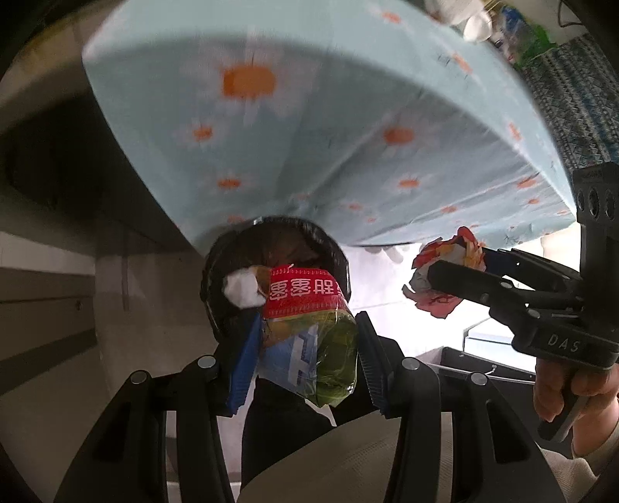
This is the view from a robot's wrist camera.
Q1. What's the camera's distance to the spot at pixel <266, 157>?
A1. The spot at pixel <266, 157> lies at roughly 17.0cm from the camera.

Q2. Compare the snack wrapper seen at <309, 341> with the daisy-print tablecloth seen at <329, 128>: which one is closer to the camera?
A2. For the snack wrapper seen at <309, 341> versus the daisy-print tablecloth seen at <329, 128>, closer to the camera is the snack wrapper.

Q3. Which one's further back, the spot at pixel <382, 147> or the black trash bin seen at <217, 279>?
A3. Comparing the black trash bin seen at <217, 279> and the spot at pixel <382, 147>, the more distant object is the black trash bin seen at <217, 279>.

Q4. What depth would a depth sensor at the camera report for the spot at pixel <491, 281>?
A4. Measured from the camera, the spot at pixel <491, 281> is 9.9cm away.

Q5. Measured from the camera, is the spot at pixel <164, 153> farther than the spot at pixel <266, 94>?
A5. yes

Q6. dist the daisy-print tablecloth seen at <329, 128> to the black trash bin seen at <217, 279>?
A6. The Euclidean distance from the daisy-print tablecloth seen at <329, 128> to the black trash bin seen at <217, 279> measures 31.3cm.

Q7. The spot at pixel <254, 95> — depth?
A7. The spot at pixel <254, 95> is at a depth of 9.7cm.

